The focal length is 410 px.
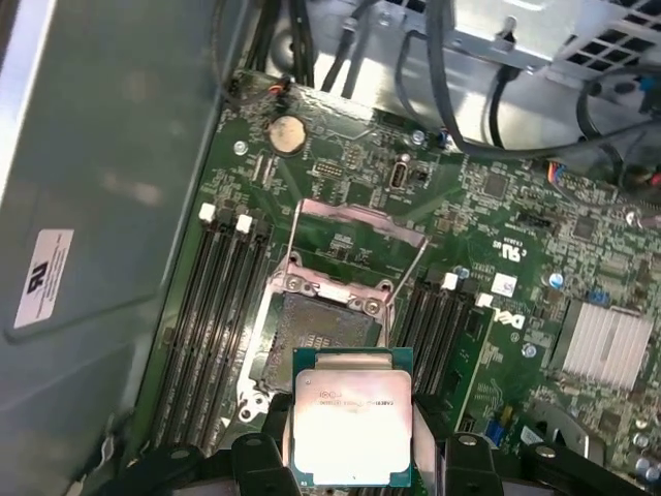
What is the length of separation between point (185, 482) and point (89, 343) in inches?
3.76

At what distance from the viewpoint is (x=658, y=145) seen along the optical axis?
238 millimetres

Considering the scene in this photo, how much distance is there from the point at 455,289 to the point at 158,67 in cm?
17.8

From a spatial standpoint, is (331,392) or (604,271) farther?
(604,271)

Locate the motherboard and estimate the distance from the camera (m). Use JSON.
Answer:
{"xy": [485, 197], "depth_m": 0.239}

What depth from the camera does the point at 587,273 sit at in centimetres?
24.1

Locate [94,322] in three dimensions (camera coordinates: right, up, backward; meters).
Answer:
(-0.095, -0.028, -0.165)

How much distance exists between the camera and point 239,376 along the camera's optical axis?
0.781 ft

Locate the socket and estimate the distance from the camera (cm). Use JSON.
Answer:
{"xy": [321, 331], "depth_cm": 23.5}

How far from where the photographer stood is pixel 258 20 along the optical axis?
24.5 centimetres

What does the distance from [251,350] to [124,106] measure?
148mm

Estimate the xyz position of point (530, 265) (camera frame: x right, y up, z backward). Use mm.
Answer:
(119, -7, -241)

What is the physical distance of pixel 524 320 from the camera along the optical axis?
242 mm

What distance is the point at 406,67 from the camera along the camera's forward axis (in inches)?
9.77

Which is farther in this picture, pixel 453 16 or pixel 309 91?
pixel 309 91

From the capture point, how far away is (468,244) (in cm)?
23.9

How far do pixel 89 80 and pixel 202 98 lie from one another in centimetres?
10.1

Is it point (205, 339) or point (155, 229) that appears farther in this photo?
point (205, 339)

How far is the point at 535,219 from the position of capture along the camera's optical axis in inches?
9.08
